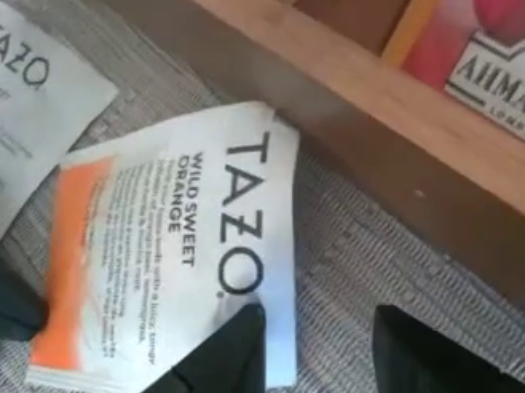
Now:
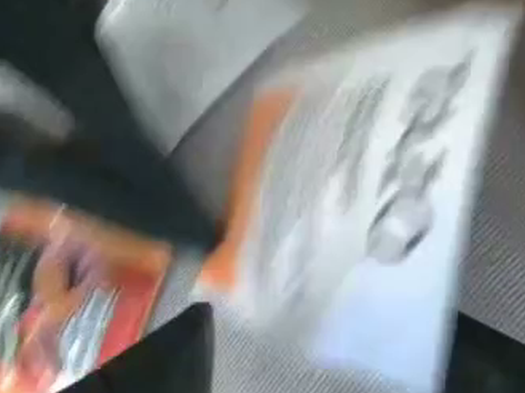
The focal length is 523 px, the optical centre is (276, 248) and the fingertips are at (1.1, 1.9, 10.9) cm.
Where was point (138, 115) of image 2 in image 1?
out of view
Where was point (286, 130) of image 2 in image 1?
[110, 195]
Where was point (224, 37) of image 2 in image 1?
[43, 123]
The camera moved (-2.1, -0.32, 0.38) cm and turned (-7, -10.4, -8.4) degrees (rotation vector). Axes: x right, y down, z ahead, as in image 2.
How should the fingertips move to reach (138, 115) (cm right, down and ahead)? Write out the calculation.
Same point in image 1: out of view, so can't triangulate
Depth by eye ≈ 14.1 cm
Right of the camera = (x - centre x) * depth / focal length = (138 - 276) * 14.1 / 523 = -3.7 cm
Down from the camera = (y - centre y) * depth / focal length = (115 - 248) * 14.1 / 523 = -3.6 cm
Offset = (right, down, depth) - fingertips = (-3.7, -3.6, 14.1) - (1.1, 1.9, 10.9) = (-4.8, -5.5, 3.2) cm
Would closing now pinch that exact spot? no
